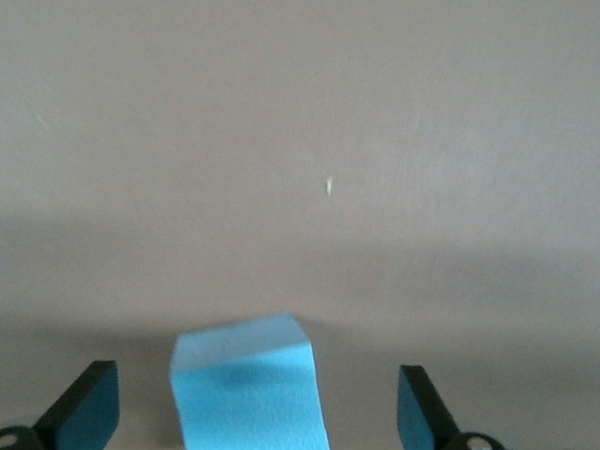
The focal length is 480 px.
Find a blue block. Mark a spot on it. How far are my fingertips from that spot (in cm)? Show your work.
Where the fingertips would meet: at (259, 393), depth ≈ 16.4 cm
Blue block: at (251, 408), depth ≈ 18.4 cm
Ahead = object depth - fingertip depth = 18.4 - 16.4 = 2.0 cm
Right of the fingertips ≈ -0.4 cm
Down from the fingertips ≈ 1.3 cm
Total distance = sqrt(ahead^2 + right^2 + down^2) = sqrt(2.0^2 + (-0.4)^2 + 1.3^2) = 2.4 cm
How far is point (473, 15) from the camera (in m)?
0.242
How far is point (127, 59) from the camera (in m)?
0.223
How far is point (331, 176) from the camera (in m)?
0.234
